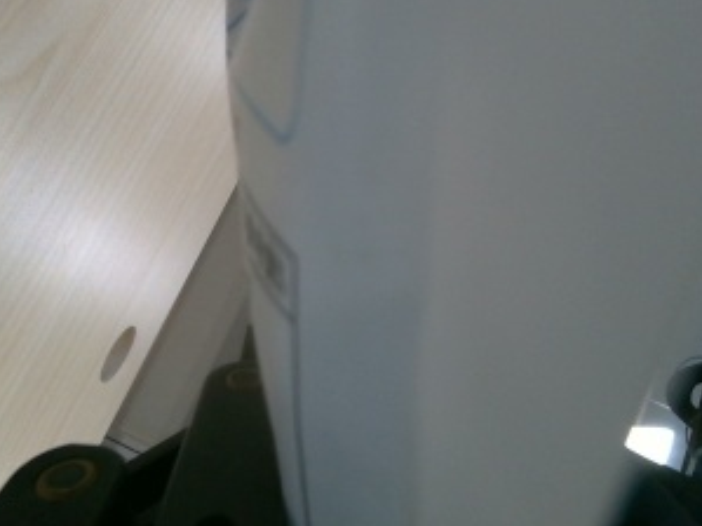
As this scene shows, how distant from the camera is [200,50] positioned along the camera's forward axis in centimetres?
30.3

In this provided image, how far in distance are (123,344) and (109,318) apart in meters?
0.055

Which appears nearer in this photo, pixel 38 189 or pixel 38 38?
pixel 38 38

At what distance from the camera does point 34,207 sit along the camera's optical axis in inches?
7.95

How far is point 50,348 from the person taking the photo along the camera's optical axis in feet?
0.873

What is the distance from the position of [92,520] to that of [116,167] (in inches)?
9.19

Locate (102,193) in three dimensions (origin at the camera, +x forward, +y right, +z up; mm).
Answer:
(255, -130, 36)

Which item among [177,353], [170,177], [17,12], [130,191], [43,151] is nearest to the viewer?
[17,12]

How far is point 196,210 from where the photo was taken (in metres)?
0.423

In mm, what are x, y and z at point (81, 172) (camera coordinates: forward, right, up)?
(228, -126, 42)

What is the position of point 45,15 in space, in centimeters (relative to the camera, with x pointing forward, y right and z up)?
(16.6, -10.5, 8.5)

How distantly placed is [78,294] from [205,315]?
150.9 centimetres

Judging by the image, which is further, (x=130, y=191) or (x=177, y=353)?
(x=177, y=353)

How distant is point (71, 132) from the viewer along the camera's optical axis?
207mm

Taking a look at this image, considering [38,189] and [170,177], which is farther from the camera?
[170,177]

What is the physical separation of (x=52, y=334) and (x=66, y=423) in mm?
105

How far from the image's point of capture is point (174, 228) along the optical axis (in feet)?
1.287

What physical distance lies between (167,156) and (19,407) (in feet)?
0.558

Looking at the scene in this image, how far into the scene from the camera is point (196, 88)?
12.53 inches

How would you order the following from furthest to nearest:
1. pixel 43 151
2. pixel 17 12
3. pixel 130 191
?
pixel 130 191, pixel 43 151, pixel 17 12

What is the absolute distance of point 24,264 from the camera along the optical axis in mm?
212

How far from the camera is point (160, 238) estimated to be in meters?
0.370

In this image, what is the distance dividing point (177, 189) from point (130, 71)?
134 millimetres
